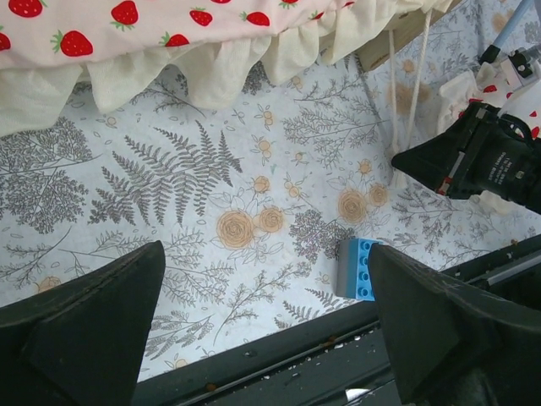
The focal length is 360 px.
Seen from the camera, point (207, 281) lies further off than point (410, 355) by about 0.253 meters.
The camera is separated from point (79, 56) by 0.222 meters.
Point (527, 200) has a depth from the camera of 0.337 meters.
In the real scene, point (158, 58) and point (207, 281) are separated by 0.205 meters, point to point.
The distance from the camera to point (417, 272) is 0.106 meters.
Out of point (158, 58) and point (183, 96), the one further from the camera is point (183, 96).
